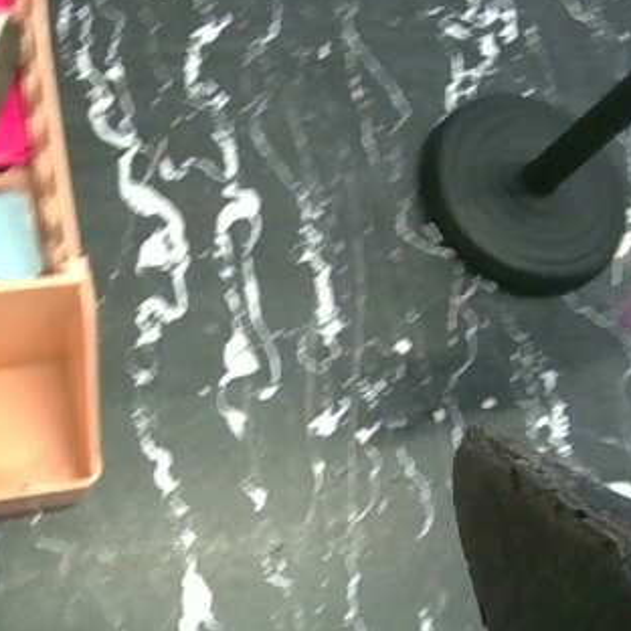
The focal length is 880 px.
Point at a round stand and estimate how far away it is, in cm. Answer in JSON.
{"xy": [536, 241], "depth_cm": 43.2}
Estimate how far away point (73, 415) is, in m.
0.366
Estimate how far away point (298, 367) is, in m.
0.401
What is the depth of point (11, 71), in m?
0.388
